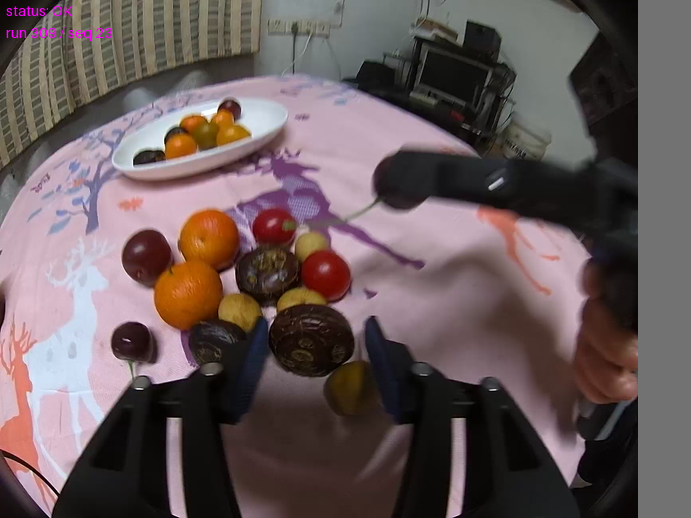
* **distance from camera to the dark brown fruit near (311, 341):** 10.5 cm
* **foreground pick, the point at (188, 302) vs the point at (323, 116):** the point at (188, 302)
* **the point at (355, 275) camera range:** 16.9 cm
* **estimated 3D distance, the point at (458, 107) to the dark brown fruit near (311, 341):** 150.9 cm
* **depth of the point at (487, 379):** 6.4 cm
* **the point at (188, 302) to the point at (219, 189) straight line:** 14.3 cm
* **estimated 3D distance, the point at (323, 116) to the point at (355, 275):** 32.0 cm
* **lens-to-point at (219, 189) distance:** 22.1 cm
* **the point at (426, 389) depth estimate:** 6.5 cm
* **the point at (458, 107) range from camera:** 100.1 cm
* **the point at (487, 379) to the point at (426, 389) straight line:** 2.6 cm
